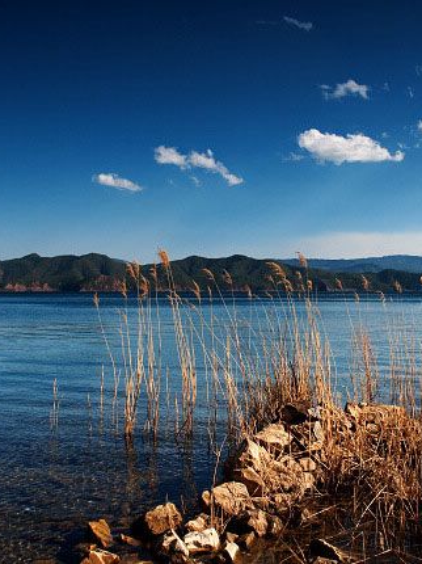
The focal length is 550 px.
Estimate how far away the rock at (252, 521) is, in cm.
512.9
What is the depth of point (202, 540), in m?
4.73
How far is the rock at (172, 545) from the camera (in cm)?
462.1
